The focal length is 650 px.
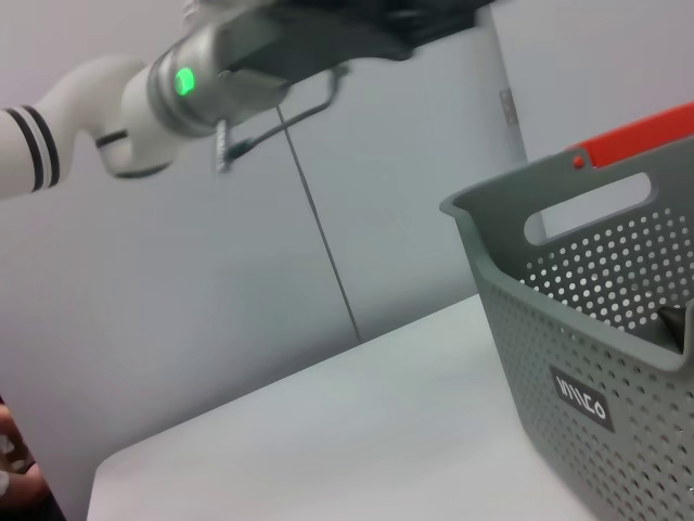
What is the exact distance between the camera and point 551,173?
0.503 metres

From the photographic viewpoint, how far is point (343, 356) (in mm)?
775

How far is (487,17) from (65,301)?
1.875 feet

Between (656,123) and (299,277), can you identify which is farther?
(299,277)

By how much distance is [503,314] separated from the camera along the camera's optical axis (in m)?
0.428

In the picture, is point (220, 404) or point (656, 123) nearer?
point (656, 123)

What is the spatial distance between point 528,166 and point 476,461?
0.227 m

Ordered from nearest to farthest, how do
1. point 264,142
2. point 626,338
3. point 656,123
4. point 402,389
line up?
1. point 626,338
2. point 656,123
3. point 402,389
4. point 264,142

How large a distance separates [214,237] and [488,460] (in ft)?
1.344

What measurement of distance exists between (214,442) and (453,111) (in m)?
0.464

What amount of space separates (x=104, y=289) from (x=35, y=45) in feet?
0.858

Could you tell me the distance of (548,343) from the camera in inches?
14.43

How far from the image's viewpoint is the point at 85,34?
0.686m

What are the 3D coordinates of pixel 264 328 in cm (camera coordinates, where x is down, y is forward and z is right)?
(7.8, 79.0, -10.8)

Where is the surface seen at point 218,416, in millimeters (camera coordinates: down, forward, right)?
(170, 736, -151)

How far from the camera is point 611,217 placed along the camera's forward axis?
0.519 meters

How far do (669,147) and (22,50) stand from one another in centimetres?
61.5

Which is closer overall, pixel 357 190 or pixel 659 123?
pixel 659 123

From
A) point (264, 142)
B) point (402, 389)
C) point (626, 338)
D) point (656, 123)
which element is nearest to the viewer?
point (626, 338)

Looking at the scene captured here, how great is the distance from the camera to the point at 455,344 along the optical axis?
2.312 feet

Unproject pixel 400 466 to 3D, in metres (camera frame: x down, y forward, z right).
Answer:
(0.162, 0.527, 0.038)

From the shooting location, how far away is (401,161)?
2.602ft

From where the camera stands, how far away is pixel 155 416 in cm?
76.5
